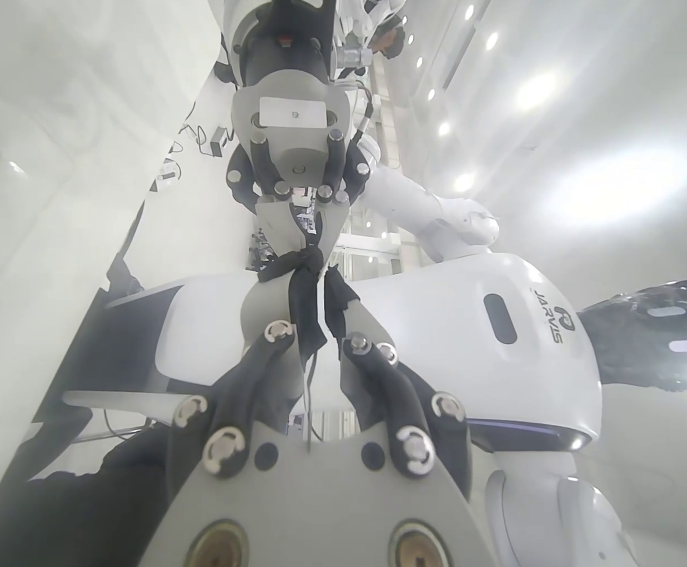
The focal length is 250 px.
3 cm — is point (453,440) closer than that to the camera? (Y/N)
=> N
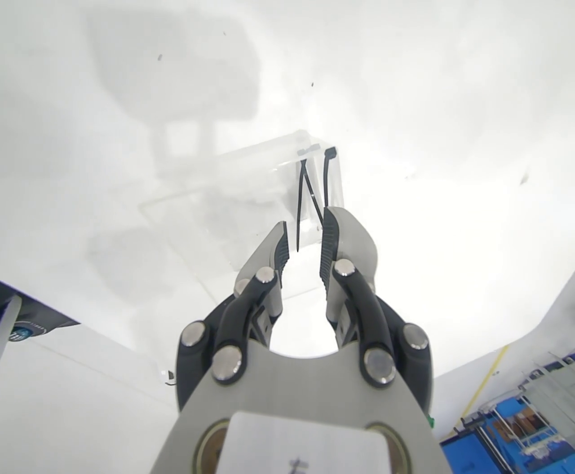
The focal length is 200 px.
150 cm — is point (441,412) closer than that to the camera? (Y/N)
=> N
